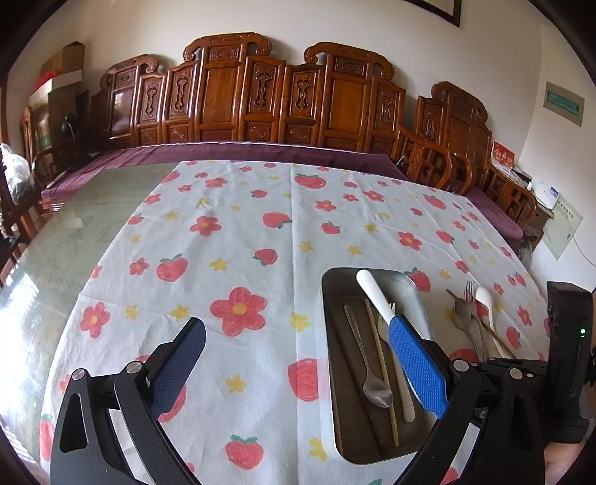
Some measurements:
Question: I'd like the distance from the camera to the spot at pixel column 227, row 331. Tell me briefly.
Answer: Close to 0.245 m.

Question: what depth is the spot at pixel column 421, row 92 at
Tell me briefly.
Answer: 1.011 m or so.

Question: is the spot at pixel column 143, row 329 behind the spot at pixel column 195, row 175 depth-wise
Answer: nope

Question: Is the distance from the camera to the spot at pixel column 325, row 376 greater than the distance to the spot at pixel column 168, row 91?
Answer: nope

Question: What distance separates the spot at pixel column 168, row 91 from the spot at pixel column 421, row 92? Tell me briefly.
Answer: My estimate is 1.546 m.

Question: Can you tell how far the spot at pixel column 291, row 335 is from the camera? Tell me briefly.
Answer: 0.252 m, roughly.

